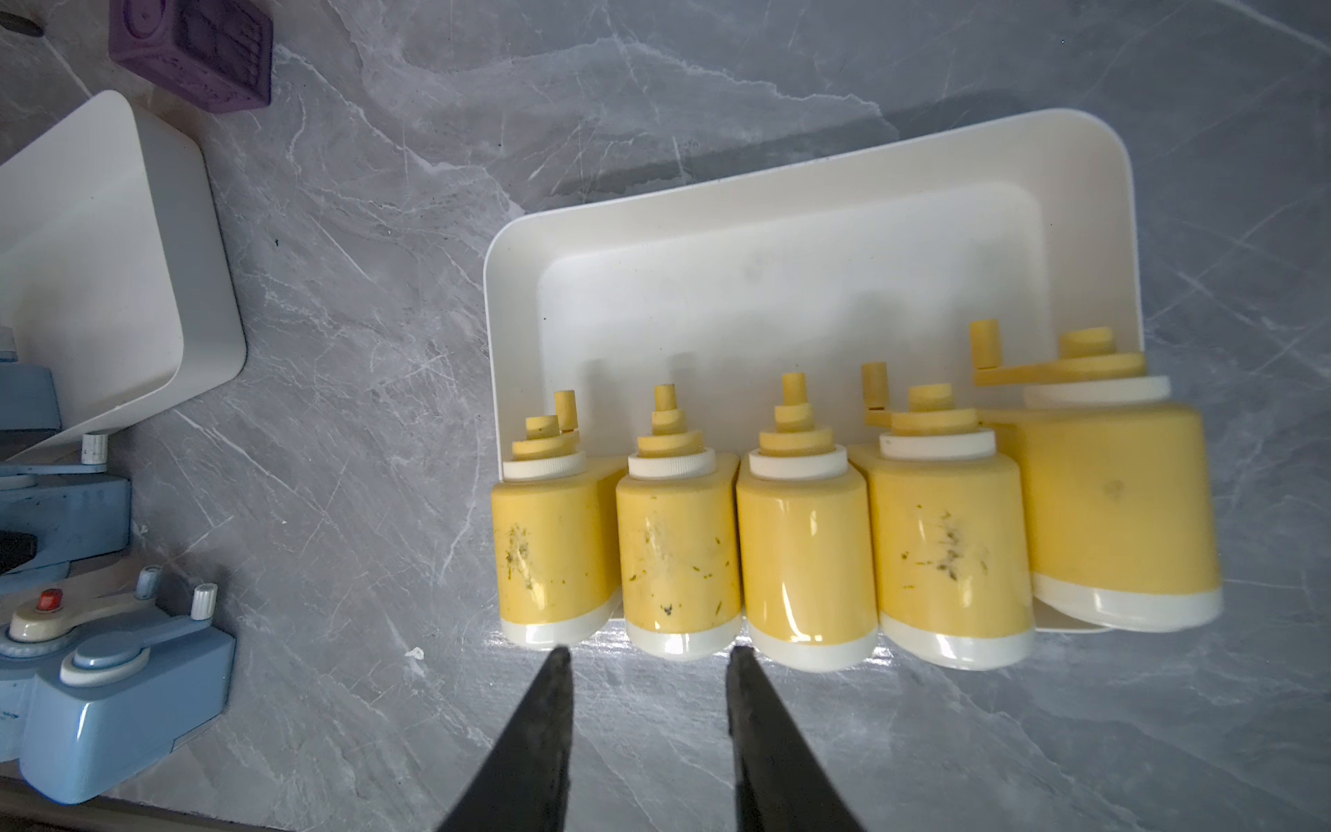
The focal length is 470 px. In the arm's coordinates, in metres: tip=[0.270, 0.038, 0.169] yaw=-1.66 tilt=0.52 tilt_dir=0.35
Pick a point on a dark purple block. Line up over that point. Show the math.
Dark purple block: pixel (196, 44)
Going straight down, the gripper lands at: (703, 560)
Error right in the picture ≈ -0.315 m
Error up in the picture ≈ 0.254 m
Picture right, in the arm's axes = (cos(yaw), sin(yaw)) = (cos(-1.66), sin(-1.66)) = (-0.089, -0.996)
Picture up, in the arm's axes = (-sin(yaw), cos(yaw)) = (0.996, -0.089)
Move = error right × picture right + error up × picture up = -0.315 × (-0.089, -0.996) + 0.254 × (0.996, -0.089) = (0.281, 0.291) m
Target = tip + move = (0.270, 0.038) + (0.281, 0.291) = (0.551, 0.329) m
Distance to move = √(0.281² + 0.291²) = 0.405 m
Lined up before moving (within 0.02 m)? 0.405 ≥ 0.02, so no
